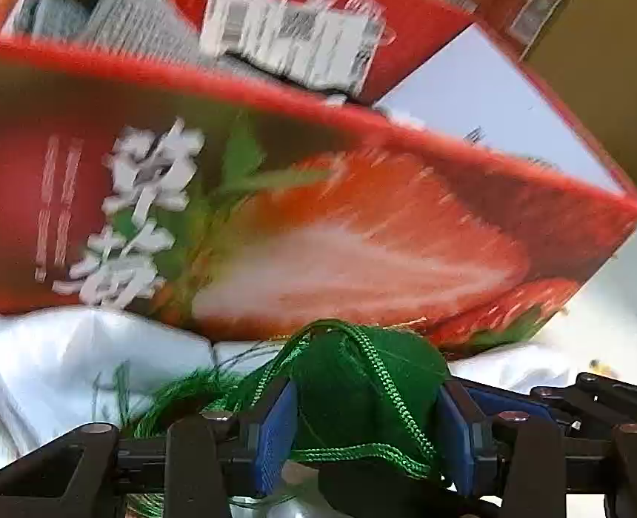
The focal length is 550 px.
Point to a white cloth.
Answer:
(78, 368)

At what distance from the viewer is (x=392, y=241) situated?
0.690 feet

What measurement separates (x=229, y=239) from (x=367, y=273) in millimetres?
62

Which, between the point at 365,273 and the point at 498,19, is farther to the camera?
the point at 498,19

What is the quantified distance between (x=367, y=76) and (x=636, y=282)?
0.323 meters

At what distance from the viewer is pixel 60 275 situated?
182 millimetres

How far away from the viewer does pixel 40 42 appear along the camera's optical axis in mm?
122

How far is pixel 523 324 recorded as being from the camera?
294mm

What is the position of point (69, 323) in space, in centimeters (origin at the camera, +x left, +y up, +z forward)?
(9.0, -2.3, 18.3)

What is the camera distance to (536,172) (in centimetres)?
20.3

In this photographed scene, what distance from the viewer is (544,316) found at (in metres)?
0.293

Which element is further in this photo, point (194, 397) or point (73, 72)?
point (194, 397)

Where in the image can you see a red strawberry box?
(301, 218)

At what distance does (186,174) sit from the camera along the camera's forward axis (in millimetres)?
164

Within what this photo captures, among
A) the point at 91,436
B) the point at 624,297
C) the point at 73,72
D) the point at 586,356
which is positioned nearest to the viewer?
the point at 91,436

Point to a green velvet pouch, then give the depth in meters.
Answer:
(367, 398), 0.132 meters

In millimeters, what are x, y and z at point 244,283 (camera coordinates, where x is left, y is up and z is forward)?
(28, -9, 208)

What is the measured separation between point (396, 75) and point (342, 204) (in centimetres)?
25.4

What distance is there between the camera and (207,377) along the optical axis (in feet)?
0.651

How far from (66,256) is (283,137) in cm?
8.5
